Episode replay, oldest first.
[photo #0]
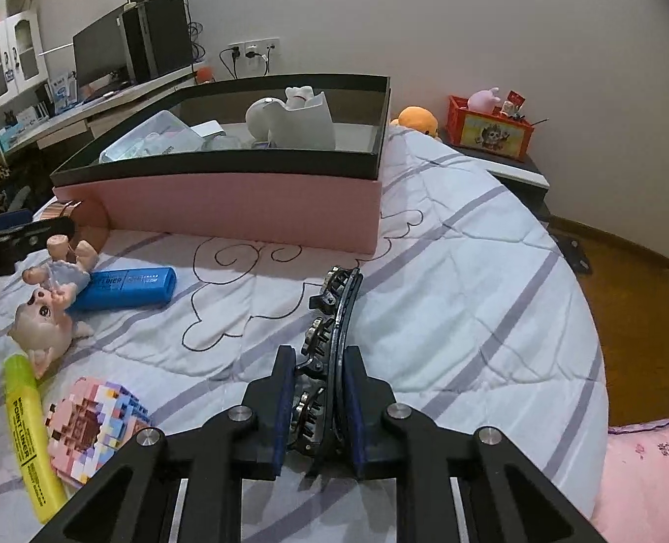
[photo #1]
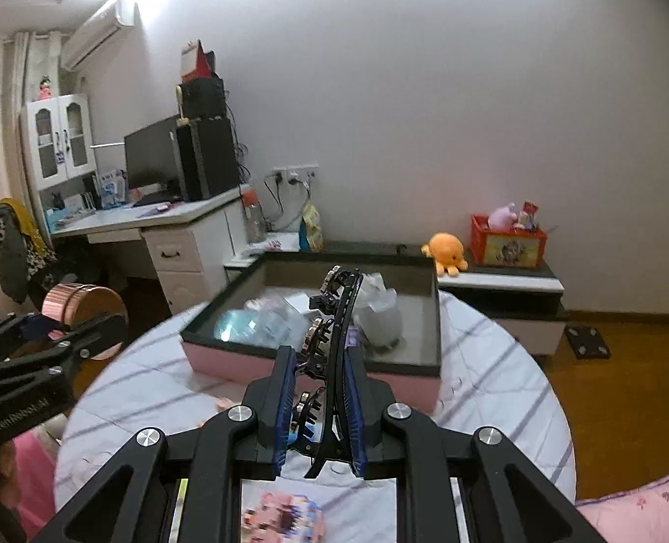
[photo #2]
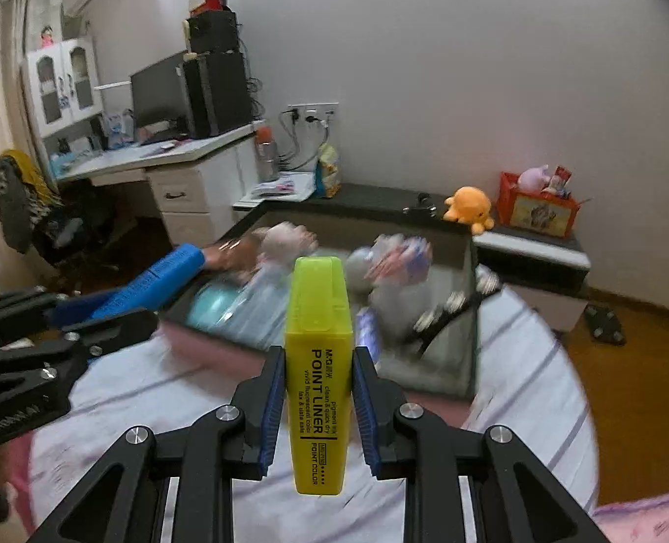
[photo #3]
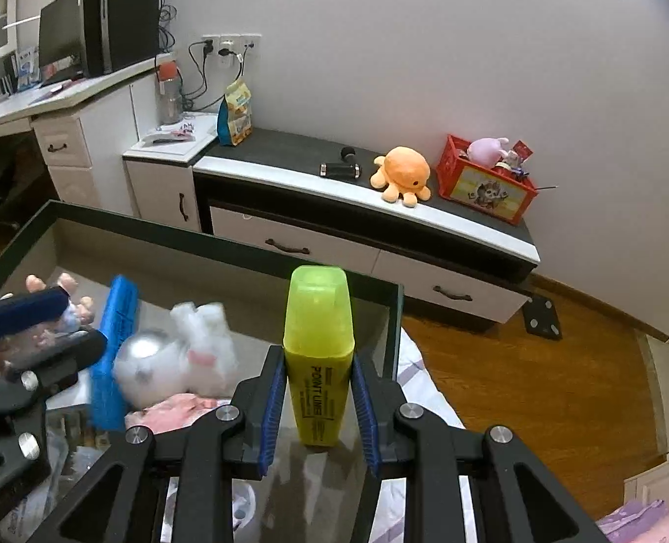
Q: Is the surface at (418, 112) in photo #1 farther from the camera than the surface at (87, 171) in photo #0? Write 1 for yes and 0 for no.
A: 1
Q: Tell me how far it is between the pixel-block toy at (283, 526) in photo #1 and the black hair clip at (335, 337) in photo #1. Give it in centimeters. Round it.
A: 16cm
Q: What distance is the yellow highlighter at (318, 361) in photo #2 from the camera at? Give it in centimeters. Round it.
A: 11cm
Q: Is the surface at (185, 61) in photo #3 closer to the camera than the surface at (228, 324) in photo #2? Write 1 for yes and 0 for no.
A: 0
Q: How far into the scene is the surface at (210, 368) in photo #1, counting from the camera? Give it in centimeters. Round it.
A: 31cm
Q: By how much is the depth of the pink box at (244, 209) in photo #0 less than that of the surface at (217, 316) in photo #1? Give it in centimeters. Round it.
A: 21cm
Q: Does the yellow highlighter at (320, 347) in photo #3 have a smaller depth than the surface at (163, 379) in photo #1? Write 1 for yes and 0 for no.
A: 1
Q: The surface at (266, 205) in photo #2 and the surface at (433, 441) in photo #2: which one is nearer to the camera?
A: the surface at (433, 441) in photo #2
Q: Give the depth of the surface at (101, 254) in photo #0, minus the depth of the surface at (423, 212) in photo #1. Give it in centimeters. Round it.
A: -120cm
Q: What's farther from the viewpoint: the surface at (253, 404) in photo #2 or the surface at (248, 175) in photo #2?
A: the surface at (248, 175) in photo #2
